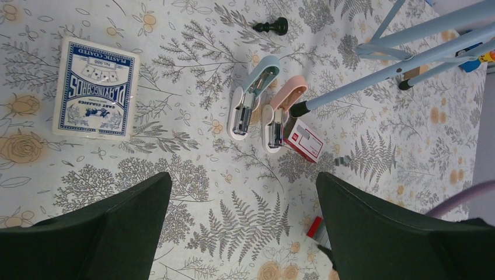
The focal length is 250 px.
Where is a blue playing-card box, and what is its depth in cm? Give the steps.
Pixel: (97, 87)
Edge pixels: (91, 137), (102, 45)
Span in pixels = √((102 − 91)² + (137 − 45)²) = 93 px
Actual span ≈ 8.8 cm
Distance from the camera = focal length × actual span / span in pixels = 250 × 8.8 / 93 = 23.7 cm
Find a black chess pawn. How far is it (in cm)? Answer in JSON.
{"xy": [279, 26], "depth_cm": 34.0}
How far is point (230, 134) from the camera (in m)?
0.319
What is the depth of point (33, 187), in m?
0.230
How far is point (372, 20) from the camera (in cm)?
46.4
